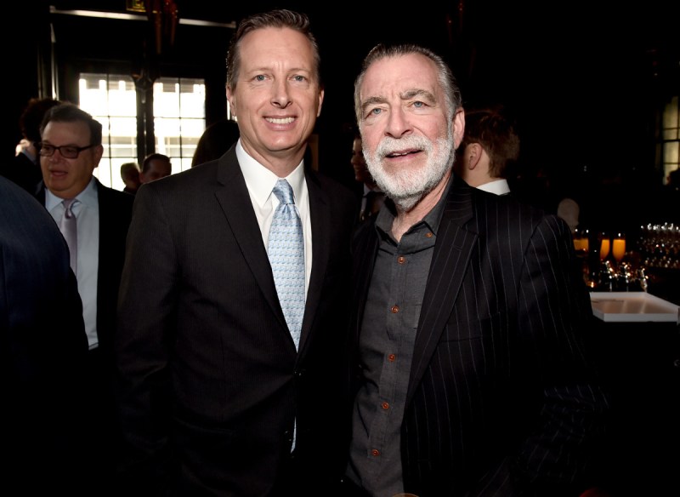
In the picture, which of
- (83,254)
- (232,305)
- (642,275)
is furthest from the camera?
(642,275)

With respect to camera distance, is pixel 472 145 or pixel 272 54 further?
pixel 472 145

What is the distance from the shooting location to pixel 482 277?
1.42 meters

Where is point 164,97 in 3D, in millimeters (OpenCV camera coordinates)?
(-2803, -2409, 8242)

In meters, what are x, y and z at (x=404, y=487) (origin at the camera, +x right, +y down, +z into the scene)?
(0.18, 0.65, 1.42)

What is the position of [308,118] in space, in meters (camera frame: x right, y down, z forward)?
(-0.10, -0.42, 1.68)

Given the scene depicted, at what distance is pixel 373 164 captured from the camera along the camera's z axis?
1680 mm

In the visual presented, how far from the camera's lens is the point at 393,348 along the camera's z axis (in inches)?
58.1

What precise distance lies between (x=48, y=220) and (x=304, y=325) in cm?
78

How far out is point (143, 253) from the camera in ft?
4.69

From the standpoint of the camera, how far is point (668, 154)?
1027 centimetres

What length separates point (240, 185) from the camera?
154 centimetres

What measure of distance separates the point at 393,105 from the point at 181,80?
24.4ft

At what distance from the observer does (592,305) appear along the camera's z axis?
9.50 ft

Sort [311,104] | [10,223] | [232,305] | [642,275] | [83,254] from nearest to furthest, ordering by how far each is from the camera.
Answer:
[10,223]
[232,305]
[311,104]
[83,254]
[642,275]

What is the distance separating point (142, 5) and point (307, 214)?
706 cm

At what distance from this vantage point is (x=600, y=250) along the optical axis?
13.7 ft

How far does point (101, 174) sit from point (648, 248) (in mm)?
7503

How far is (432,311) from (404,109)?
651 mm

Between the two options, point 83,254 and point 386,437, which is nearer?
point 386,437

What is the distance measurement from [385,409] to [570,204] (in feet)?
15.2

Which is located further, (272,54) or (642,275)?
(642,275)

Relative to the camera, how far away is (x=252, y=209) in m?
1.51
